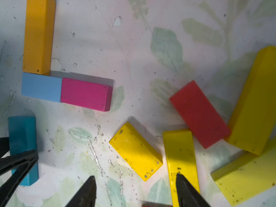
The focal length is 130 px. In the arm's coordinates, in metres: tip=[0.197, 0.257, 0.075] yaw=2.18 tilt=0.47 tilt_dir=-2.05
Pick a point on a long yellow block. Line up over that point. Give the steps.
Long yellow block: at (178, 152)
Where the gripper would land: (142, 151)
Error right in the picture ≈ 0.038 m
Error up in the picture ≈ 0.002 m
Picture right, in the arm's axes = (cos(yaw), sin(yaw)) = (cos(2.18), sin(2.18)) = (-0.572, 0.820)
Picture up, in the arm's axes = (-sin(yaw), cos(yaw)) = (-0.820, -0.572)
Move = error right × picture right + error up × picture up = 0.038 × (-0.572, 0.820) + 0.002 × (-0.820, -0.572) = (-0.023, 0.030) m
Target = tip + move = (0.197, 0.257) + (-0.023, 0.030) = (0.174, 0.287) m
Distance to move = √((-0.023)² + 0.030²) = 0.038 m
Lined up before the move (within 0.02 m)? 0.038 ≥ 0.02, so no
